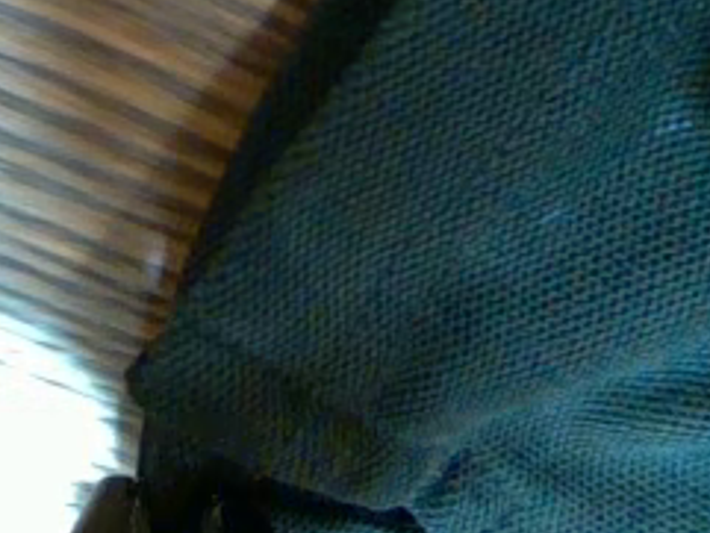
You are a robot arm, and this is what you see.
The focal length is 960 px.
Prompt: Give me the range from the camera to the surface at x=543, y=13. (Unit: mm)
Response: 80 mm

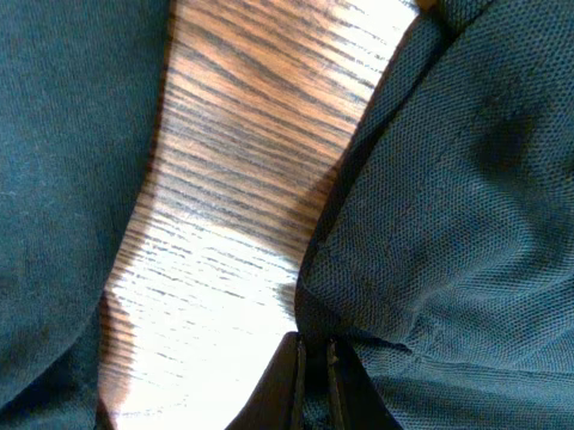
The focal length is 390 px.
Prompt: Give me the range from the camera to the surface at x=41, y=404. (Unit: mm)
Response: 108 mm

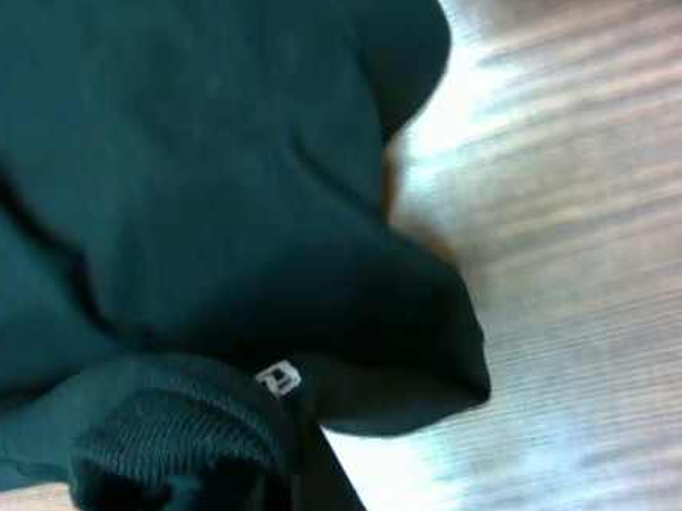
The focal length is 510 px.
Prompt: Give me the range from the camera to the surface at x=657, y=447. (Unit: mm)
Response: 215 mm

